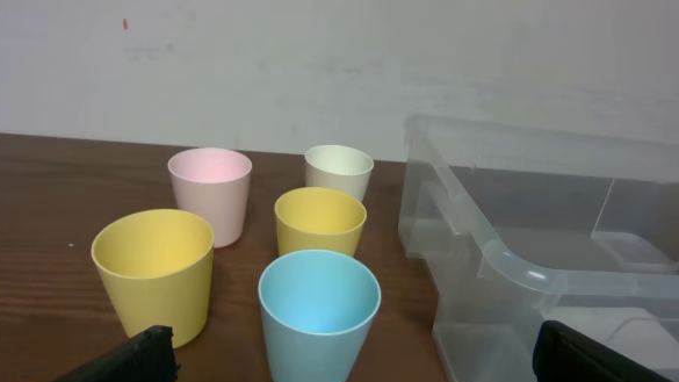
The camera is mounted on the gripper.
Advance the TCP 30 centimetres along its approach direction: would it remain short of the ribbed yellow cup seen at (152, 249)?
No
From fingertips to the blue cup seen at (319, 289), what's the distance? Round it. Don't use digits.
Eighteen centimetres
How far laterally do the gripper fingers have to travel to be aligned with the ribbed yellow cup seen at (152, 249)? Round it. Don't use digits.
Left: fifteen centimetres
